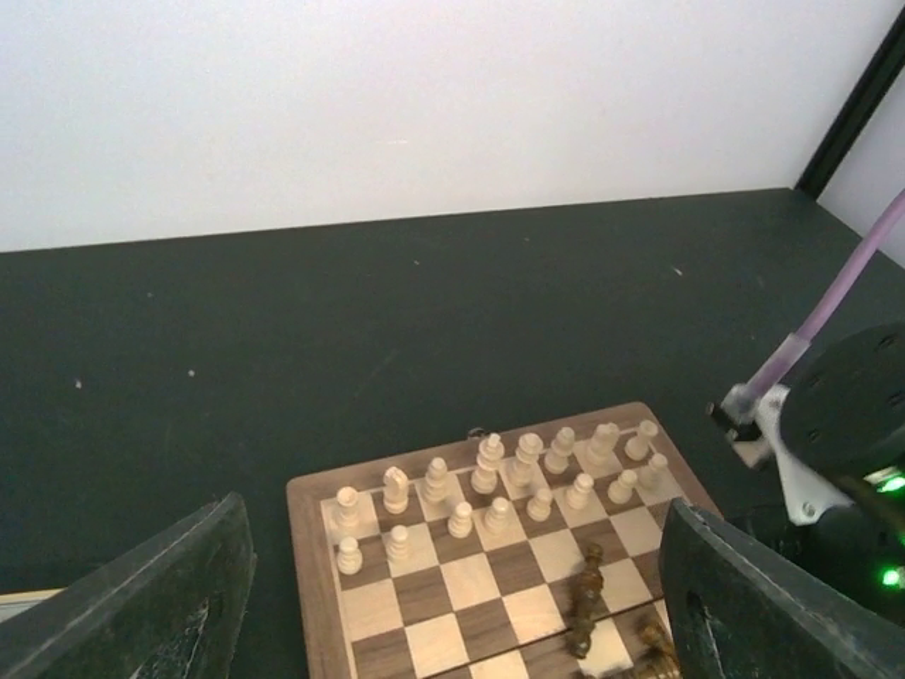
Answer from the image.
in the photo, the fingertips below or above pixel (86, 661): above
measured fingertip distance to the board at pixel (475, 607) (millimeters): 266
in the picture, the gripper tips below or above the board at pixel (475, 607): above
